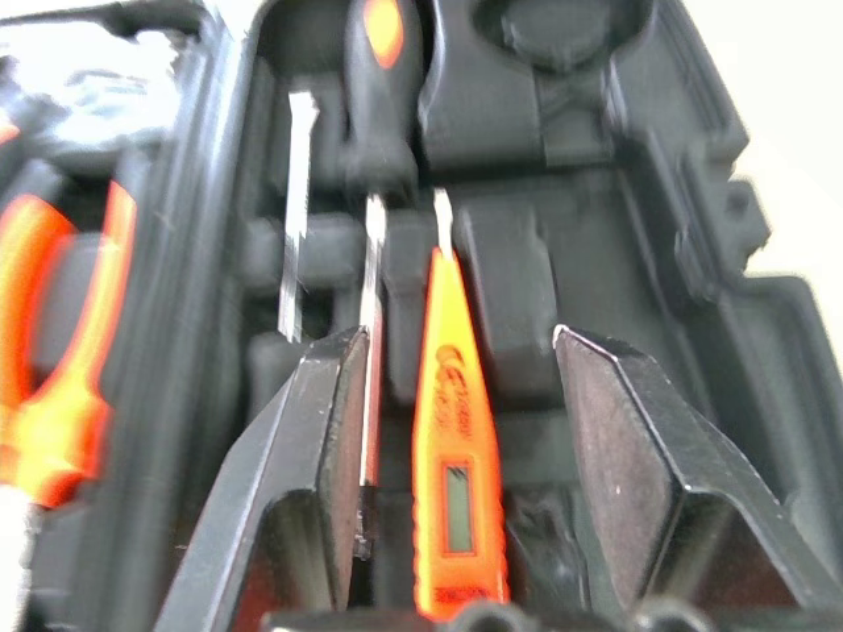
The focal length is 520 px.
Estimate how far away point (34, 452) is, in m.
0.117
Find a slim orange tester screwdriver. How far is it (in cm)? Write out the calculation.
Location: (448, 449)
Opposite edges: (415, 407), (490, 406)
Apparent span = √((490 - 415)² + (407 - 406)²) = 75 px
Actual span ≈ 1.7 cm
Depth = focal length · actual span / apparent span = 520 · 1.7 / 75 = 11.8 cm
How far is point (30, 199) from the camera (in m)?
0.157
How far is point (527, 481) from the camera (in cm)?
11.0
